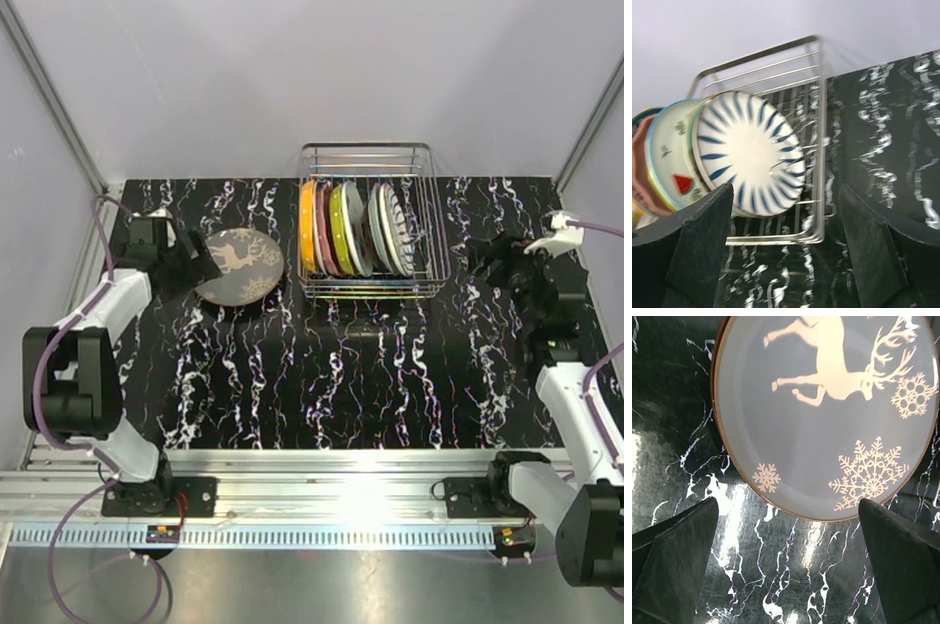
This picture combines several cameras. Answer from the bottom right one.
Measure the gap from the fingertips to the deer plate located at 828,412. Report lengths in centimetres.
10.7 centimeters
